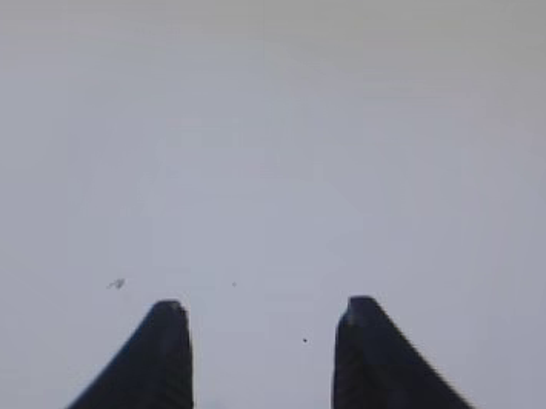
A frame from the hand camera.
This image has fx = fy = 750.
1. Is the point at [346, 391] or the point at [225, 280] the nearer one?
The point at [346, 391]
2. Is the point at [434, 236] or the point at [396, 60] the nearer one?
The point at [434, 236]
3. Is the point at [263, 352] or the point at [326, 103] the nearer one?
The point at [263, 352]
